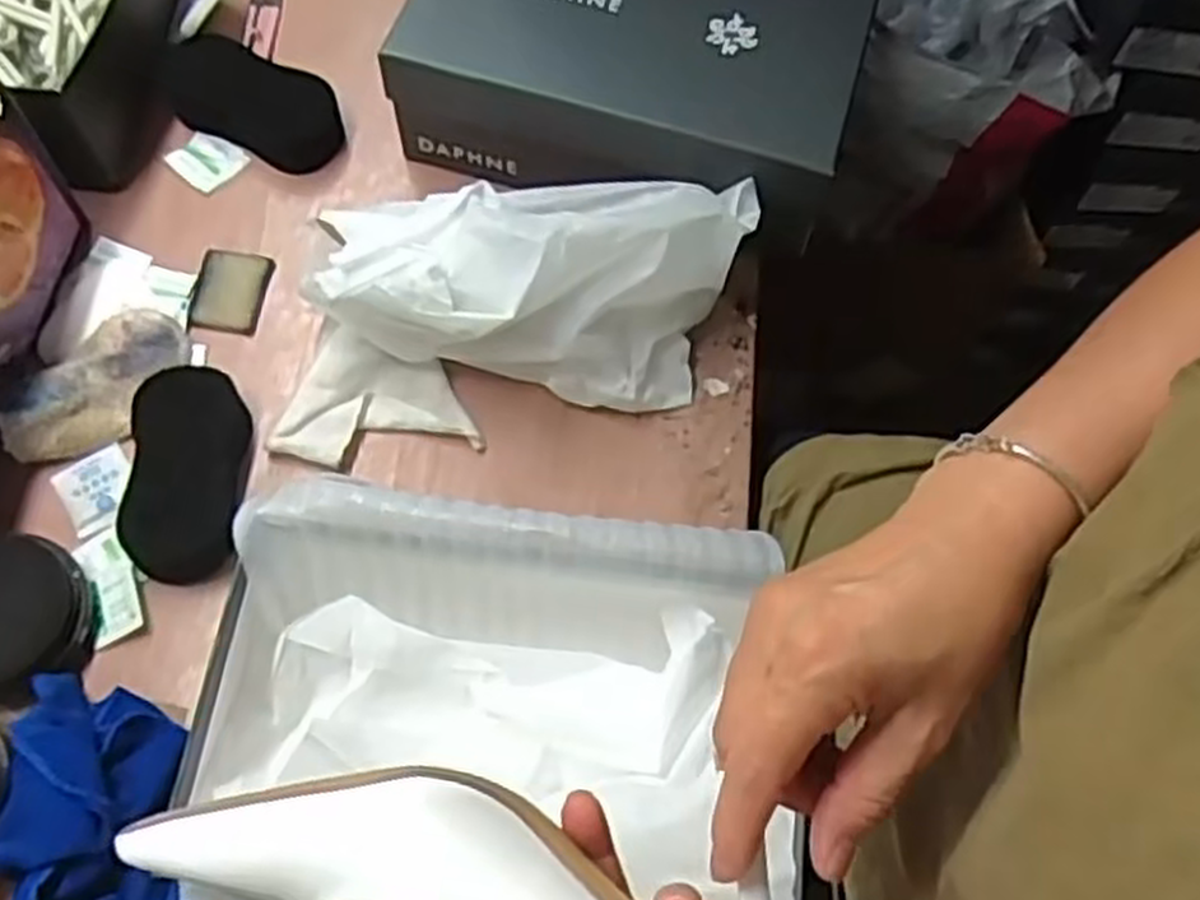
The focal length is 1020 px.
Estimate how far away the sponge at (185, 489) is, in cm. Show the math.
Opposite edges: (203, 367), (174, 586)
Actual size across the line of sight ~ 13.3 cm
Size in the image = sqrt((203 - 174)**2 + (586 - 367)**2) = 221 px
Distance from the camera = focal length * actual size / size in the image = 1020 * 13.3 / 221 = 61.4 cm
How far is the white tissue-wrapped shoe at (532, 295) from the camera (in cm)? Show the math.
Opposite edges: (305, 292), (723, 287)
Actual size across the line of sight ~ 26.4 cm
Size in the image = sqrt((723 - 305)**2 + (292 - 287)**2) = 418 px
Distance from the camera = focal length * actual size / size in the image = 1020 * 26.4 / 418 = 64.4 cm
